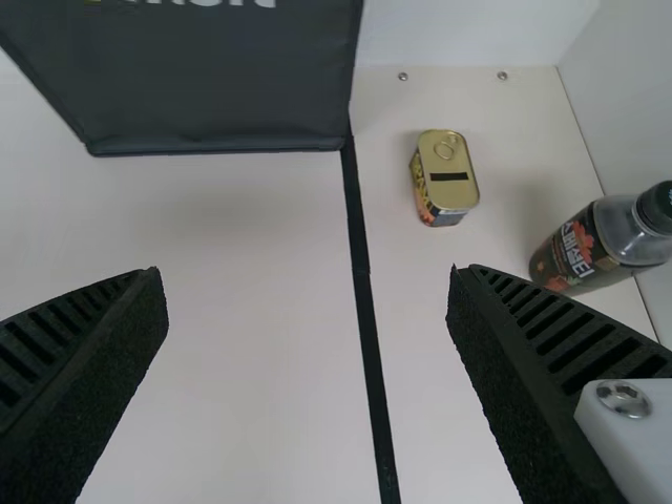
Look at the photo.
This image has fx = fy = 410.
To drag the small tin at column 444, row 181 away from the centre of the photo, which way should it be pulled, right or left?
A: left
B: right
B: right

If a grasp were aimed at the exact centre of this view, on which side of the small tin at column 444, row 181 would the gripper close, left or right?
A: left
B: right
A: left

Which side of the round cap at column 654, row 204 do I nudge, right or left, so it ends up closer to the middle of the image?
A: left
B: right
B: right

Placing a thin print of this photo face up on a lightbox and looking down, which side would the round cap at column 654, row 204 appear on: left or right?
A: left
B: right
B: right

